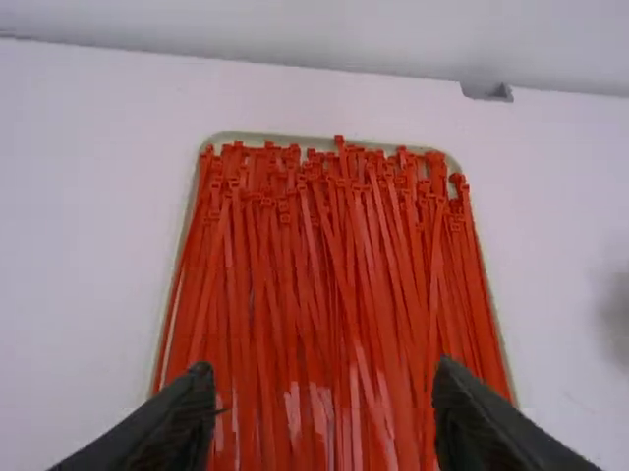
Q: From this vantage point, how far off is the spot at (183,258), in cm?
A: 30.5 centimetres.
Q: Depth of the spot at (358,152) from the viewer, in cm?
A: The camera is 38.6 centimetres from the spot at (358,152).
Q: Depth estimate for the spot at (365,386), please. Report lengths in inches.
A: It's about 10.5 inches away.
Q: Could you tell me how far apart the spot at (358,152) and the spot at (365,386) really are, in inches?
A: Somewhere around 8.8 inches.
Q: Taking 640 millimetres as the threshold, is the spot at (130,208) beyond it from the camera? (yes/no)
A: No.
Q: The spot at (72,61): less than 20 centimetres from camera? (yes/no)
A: No.
